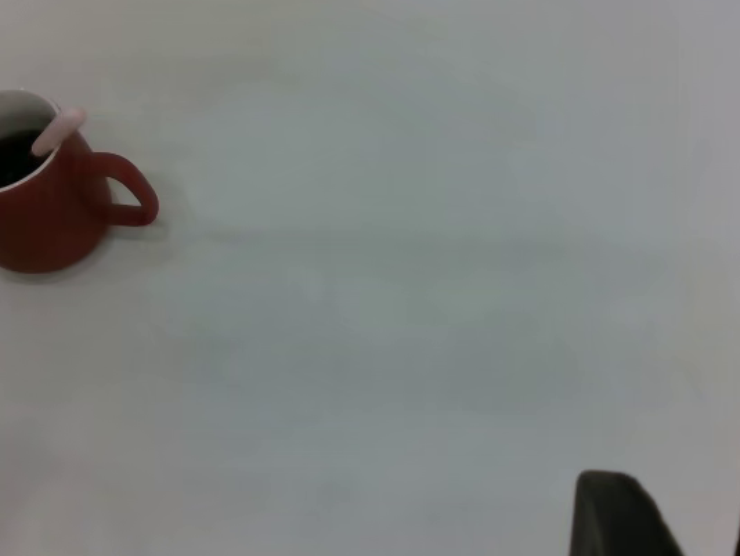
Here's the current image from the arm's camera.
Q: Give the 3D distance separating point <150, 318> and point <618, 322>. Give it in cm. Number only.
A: 30.8
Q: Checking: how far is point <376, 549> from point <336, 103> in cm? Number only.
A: 34.1
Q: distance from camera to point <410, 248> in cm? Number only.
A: 58.5
